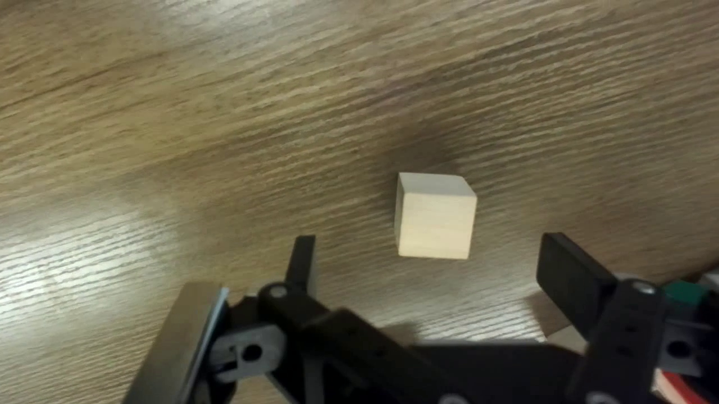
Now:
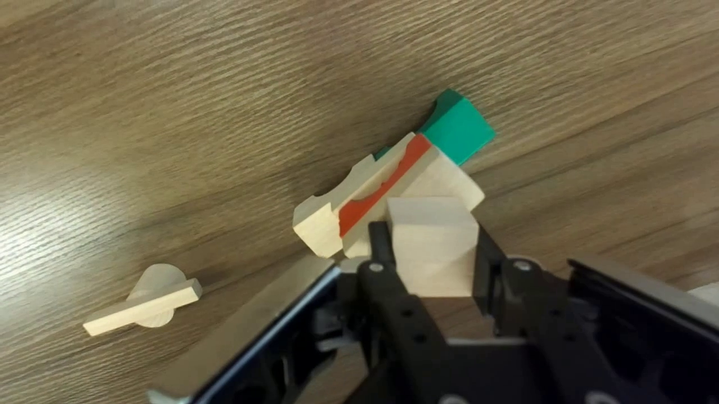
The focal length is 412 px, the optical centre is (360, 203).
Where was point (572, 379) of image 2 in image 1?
on the gripper
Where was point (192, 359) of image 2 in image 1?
on the gripper
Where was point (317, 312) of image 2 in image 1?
on the gripper
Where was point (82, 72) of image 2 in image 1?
[346, 172]
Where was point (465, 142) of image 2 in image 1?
out of view
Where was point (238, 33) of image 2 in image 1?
[531, 144]
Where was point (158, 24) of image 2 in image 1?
[445, 129]
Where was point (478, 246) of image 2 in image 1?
on the gripper
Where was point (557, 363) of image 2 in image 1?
on the gripper
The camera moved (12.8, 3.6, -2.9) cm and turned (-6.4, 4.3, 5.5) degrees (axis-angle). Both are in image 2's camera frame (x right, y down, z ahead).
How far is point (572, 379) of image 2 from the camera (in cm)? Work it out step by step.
In image 1: it moves with the camera, so can't triangulate
Estimated depth: about 7.5 cm
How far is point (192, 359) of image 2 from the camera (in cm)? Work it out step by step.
In image 1: it moves with the camera, so can't triangulate
Estimated depth: about 8.7 cm
